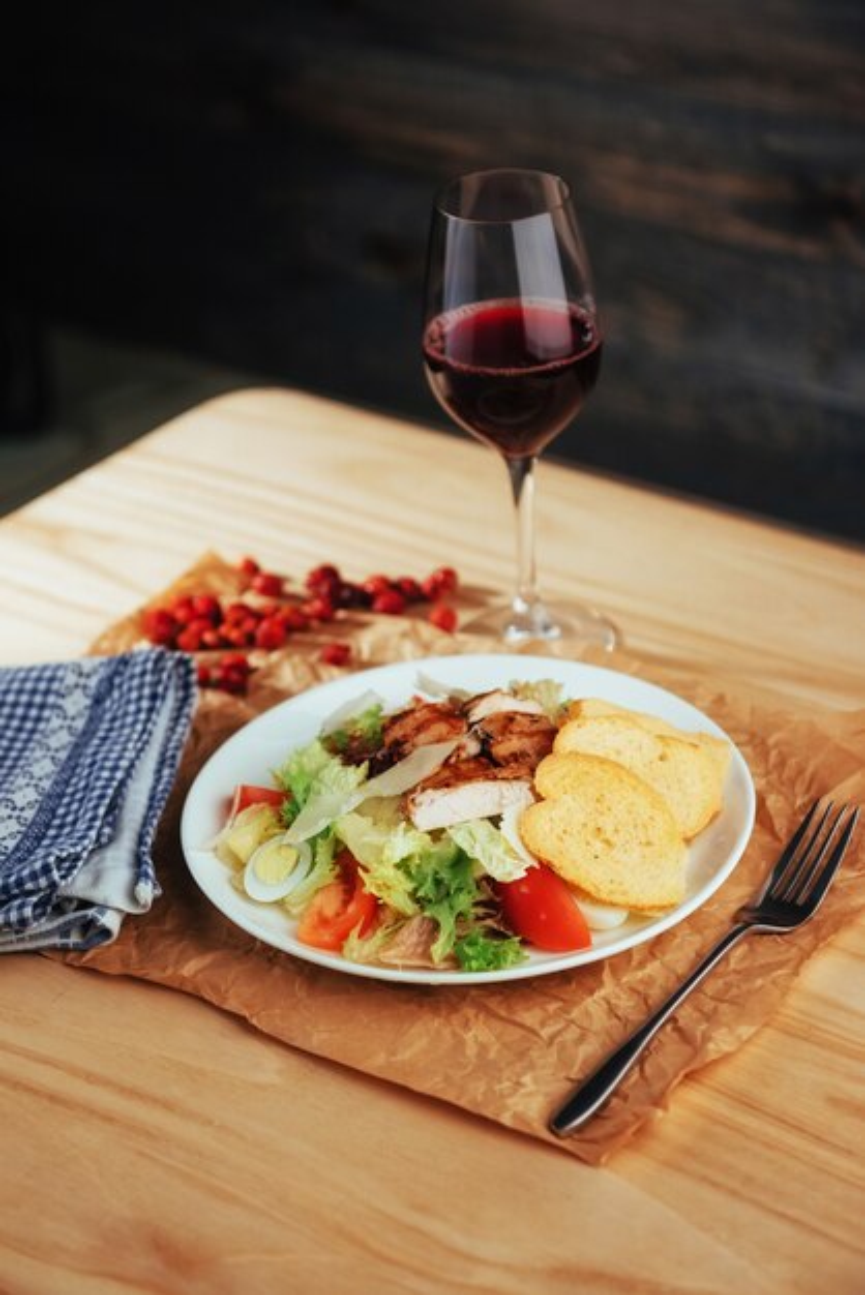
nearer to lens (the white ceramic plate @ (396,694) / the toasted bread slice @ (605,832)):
toasted bread slice
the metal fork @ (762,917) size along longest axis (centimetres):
19.5
